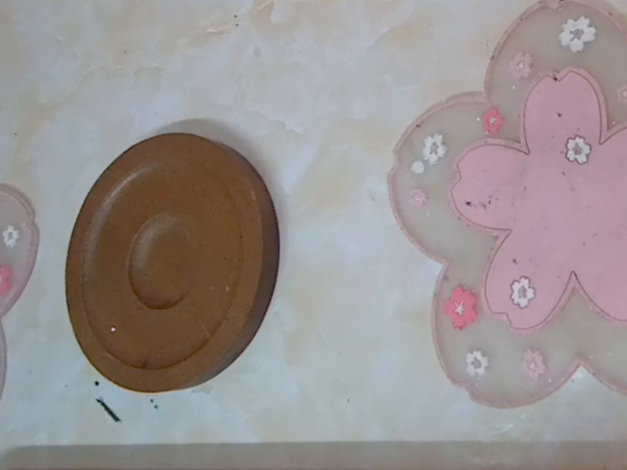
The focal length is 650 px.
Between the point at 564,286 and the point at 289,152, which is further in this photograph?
the point at 289,152

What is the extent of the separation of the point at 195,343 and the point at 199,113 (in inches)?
4.08

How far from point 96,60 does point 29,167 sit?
0.063 m

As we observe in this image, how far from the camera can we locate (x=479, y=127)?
0.868ft

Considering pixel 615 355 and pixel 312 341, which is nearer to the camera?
pixel 615 355

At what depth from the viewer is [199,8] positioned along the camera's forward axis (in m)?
0.360

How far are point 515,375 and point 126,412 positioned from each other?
0.616 feet

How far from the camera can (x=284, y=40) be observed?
1.076 ft

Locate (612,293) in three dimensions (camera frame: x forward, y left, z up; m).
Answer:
(0.224, -0.109, -0.022)

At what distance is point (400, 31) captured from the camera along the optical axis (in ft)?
0.959

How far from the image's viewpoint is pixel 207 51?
1.157ft

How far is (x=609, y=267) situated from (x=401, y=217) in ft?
0.299

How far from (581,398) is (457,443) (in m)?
0.052

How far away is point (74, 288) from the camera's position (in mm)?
362

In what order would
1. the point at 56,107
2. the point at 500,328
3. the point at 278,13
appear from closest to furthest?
the point at 500,328 < the point at 278,13 < the point at 56,107

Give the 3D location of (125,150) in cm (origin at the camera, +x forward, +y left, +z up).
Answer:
(35.7, 8.2, 3.9)

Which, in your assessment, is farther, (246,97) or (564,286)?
(246,97)

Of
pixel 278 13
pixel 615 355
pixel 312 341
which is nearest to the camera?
pixel 615 355

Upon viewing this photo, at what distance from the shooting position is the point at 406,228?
27.9 centimetres

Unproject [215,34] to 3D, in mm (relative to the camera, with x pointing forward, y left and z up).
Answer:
(352, 43, 93)

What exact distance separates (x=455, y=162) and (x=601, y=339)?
91mm

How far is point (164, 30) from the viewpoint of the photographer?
1.217 feet

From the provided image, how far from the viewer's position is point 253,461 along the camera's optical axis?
308 mm
